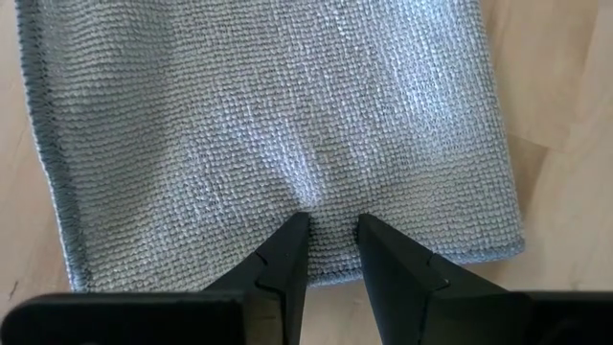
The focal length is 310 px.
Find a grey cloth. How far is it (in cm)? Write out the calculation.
Location: (231, 114)
Edges: (38, 145), (505, 145)
Apparent size = 505 - 38 = 467 px
True size ≈ 15.0 cm
Depth = focal length · true size / apparent size = 310 · 15.0 / 467 = 10.0 cm
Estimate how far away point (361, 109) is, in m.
0.106
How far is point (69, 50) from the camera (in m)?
0.099
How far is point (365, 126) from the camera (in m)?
0.106
